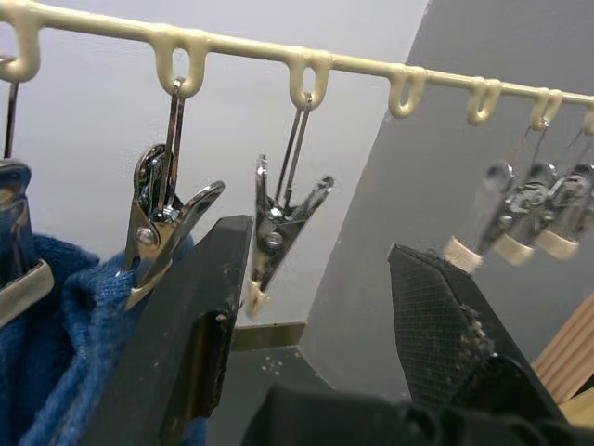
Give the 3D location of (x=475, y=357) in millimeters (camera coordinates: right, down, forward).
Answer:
(33, 24, 65)

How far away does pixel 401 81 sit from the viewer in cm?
15.0

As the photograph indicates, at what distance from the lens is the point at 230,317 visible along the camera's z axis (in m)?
0.07

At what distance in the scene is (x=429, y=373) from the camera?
2.93 inches

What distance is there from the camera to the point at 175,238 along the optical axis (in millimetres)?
141

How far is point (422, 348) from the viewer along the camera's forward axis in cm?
7.8

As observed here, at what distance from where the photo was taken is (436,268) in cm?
8.5

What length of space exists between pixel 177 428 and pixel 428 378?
0.05m

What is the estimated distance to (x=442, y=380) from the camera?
0.232 ft

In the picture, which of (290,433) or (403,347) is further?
(403,347)

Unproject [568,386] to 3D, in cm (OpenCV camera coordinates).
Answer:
(32.8, 19.1, 42.9)

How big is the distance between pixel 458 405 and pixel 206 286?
52 millimetres

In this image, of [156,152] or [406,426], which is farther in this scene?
[156,152]

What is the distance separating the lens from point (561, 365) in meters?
0.45

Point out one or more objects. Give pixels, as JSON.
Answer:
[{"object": "bare clip", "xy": [276, 236]}, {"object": "blue sock", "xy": [56, 353]}]

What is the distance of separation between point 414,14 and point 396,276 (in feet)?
2.72

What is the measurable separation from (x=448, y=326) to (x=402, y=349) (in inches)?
0.69

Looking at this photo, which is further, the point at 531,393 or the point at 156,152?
the point at 156,152
